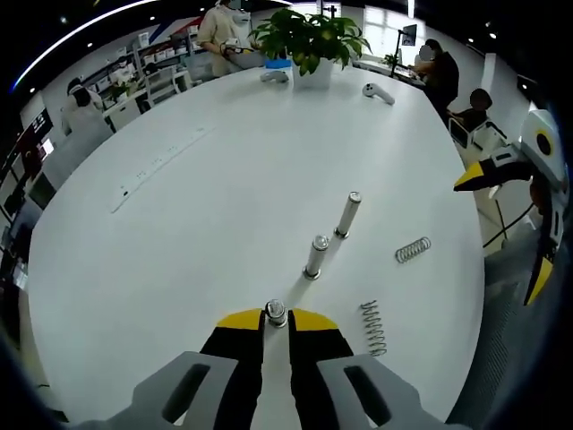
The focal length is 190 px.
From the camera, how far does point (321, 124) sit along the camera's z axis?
0.357 m

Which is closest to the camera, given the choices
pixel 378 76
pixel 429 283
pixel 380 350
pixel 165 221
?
pixel 380 350

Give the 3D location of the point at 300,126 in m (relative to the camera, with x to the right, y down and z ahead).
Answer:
(0.039, -0.195, 0.348)

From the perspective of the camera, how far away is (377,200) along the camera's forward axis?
8.94 inches

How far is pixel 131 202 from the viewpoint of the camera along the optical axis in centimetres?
24.6

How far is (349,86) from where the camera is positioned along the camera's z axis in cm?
60.8

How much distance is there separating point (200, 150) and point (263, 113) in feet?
0.624

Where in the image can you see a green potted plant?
(308, 35)

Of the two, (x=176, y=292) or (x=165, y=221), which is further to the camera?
(x=165, y=221)

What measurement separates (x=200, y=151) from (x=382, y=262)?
337 millimetres

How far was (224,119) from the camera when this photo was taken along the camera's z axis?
0.395 meters

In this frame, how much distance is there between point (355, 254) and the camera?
0.184m

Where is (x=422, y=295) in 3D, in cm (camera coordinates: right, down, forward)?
(15.0, 7.7, 15.0)

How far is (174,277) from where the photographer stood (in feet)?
0.572

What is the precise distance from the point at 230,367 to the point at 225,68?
1.490 metres

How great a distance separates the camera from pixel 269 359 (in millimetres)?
129

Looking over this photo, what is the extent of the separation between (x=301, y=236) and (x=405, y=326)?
0.146 metres

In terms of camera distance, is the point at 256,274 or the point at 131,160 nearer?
the point at 256,274
